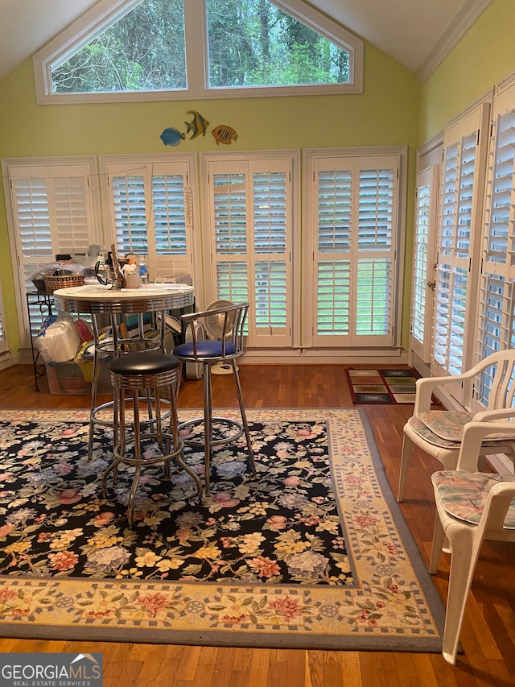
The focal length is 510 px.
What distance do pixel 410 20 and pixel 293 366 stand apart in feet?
10.1

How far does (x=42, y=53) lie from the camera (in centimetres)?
482

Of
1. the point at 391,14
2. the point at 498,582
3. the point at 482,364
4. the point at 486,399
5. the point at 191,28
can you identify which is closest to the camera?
the point at 498,582

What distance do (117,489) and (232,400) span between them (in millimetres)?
1570

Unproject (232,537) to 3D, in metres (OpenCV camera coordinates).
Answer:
(-0.11, 0.85, 2.24)

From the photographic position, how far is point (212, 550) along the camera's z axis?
7.04 ft

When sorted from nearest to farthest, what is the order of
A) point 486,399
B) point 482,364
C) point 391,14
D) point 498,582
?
point 498,582, point 482,364, point 486,399, point 391,14

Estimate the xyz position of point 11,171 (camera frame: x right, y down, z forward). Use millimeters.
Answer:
(-2437, -1699, 5062)

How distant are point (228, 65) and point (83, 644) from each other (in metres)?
4.78

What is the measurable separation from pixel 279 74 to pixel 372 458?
145 inches

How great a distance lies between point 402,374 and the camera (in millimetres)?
4750

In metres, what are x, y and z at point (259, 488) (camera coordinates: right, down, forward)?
(0.01, 0.75, 2.66)

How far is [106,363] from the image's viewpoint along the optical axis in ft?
13.6

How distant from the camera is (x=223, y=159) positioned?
4898 mm

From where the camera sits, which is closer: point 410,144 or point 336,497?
point 336,497

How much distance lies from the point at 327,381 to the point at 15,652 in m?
3.34

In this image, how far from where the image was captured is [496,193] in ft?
9.16

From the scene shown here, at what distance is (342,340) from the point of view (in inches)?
202

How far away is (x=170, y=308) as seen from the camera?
97.0 inches

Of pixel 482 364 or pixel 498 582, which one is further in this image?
pixel 482 364

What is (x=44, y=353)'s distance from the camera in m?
4.21

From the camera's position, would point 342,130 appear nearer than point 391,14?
No

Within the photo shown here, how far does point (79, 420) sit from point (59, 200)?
2.50 metres
